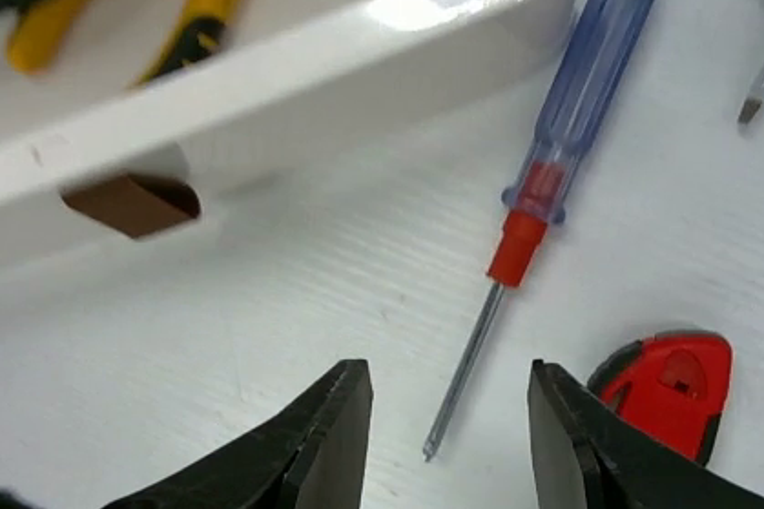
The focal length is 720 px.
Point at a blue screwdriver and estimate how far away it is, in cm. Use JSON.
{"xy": [608, 31], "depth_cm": 20.6}
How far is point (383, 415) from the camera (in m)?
0.237
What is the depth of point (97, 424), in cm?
25.1
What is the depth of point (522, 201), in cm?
21.3
